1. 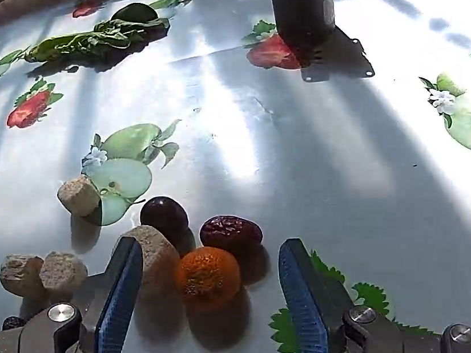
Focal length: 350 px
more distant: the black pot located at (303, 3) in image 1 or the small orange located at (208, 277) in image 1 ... the black pot
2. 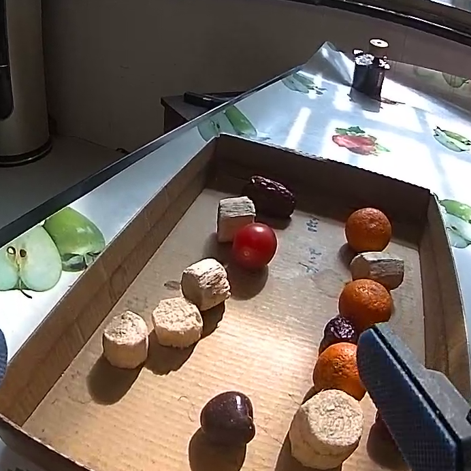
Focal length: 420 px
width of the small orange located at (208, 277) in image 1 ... 30 mm
